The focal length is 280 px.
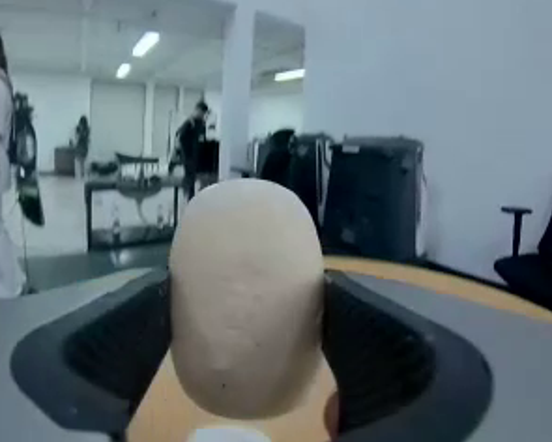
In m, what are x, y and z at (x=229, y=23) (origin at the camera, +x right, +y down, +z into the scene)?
(-0.449, -1.892, 2.259)

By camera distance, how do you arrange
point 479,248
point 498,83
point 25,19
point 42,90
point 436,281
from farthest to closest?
point 42,90
point 25,19
point 479,248
point 498,83
point 436,281

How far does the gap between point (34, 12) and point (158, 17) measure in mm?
1578

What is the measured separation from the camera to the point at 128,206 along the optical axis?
2522 millimetres

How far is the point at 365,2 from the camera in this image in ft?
6.57

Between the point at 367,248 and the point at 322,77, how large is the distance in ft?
5.89

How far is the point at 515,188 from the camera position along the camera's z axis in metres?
1.59

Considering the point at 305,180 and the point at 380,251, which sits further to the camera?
the point at 305,180

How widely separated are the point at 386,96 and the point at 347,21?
0.88 m

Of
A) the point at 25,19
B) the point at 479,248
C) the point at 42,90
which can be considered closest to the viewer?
the point at 479,248

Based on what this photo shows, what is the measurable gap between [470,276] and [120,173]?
9.639 feet

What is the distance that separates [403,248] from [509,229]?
30.36 inches

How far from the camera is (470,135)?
1.73m

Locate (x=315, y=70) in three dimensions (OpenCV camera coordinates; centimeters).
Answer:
(43.6, -153.3, 263.1)

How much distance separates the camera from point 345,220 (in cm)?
186.0

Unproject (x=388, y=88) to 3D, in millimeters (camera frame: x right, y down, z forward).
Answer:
(966, -1048, 2103)

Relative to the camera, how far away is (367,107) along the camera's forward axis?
7.523 feet

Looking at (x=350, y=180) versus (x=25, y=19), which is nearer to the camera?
(x=350, y=180)

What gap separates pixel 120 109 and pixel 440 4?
18.492 ft

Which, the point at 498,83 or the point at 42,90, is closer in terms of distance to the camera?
the point at 498,83

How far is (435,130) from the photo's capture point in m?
1.91

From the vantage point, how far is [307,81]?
2.75 metres

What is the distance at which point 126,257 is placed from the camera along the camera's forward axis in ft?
7.14
